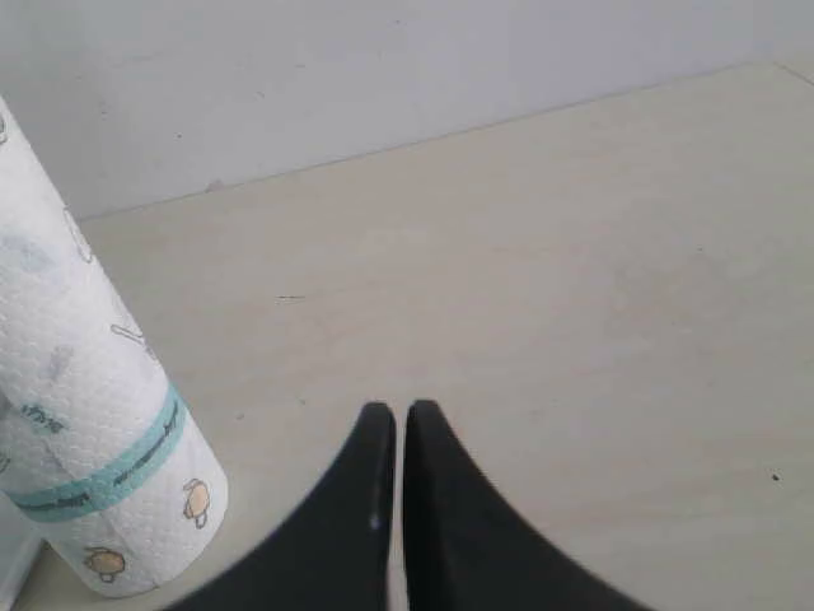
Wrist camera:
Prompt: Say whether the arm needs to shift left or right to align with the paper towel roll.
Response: left

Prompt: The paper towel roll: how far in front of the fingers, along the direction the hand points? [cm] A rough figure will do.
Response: approximately 13 centimetres

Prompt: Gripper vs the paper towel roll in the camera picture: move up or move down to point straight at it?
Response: down

